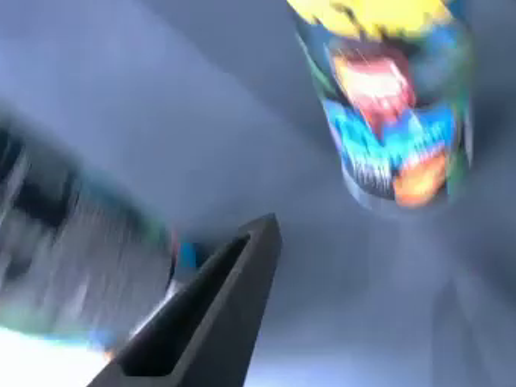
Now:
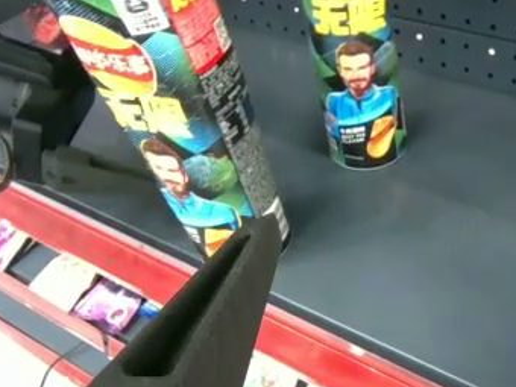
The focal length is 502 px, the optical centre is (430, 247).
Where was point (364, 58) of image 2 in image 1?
[388, 78]
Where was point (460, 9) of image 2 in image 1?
out of view
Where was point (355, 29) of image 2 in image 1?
[371, 23]
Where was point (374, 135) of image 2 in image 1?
[406, 174]
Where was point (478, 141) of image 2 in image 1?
out of view
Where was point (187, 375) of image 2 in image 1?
on the gripper
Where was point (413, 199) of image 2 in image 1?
[451, 293]
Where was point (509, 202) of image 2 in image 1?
out of view
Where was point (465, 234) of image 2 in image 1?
out of view
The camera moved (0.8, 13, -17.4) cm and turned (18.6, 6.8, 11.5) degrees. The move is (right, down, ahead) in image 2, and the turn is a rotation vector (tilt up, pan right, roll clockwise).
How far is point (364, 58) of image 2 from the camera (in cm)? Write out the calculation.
In image 1: (388, 78)
Lens distortion: small
Without the rotation = (388, 78) rotated by (-18.6, -6.8, -11.5) degrees = (315, 262)
Parallax in y = 262 − 58 = 204 px
Pixels from centre = 262 − 247 = 15 px
Depth = (focal length × move down − pixels from centre × move ahead) ÷ parallax = (502 × 13 − 15 × (-17.4)) ÷ 204 = (6526 − (-261)) ÷ 204 = 6787 ÷ 204 = 33.3 cm
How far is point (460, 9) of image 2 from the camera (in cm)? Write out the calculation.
In image 1: out of view, so can't triangulate
Depth by eye ≈ 44.5 cm
